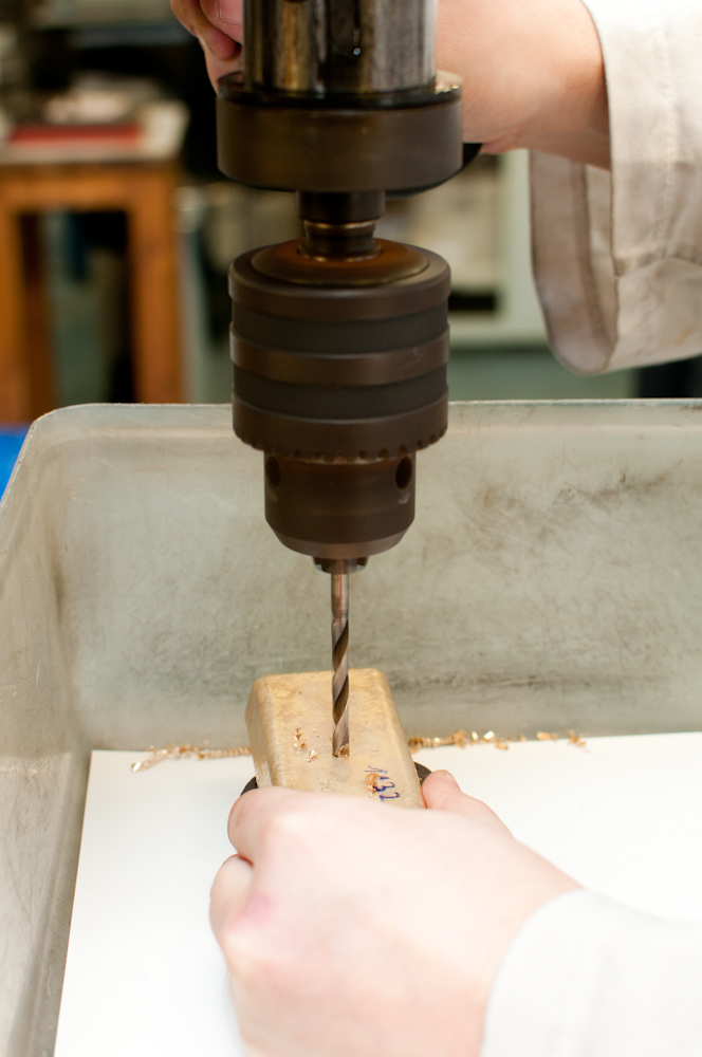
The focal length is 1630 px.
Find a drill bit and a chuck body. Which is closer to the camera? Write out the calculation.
Drill bit: at (342, 656), depth ≈ 52.2 cm
Chuck body: at (340, 401), depth ≈ 44.2 cm
Comparison: 44.2 < 52.2
Closer to the camera: chuck body
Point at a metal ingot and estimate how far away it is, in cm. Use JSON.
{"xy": [310, 738], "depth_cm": 53.6}
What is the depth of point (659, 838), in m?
0.57
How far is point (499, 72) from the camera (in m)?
0.59
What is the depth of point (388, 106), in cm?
42.6
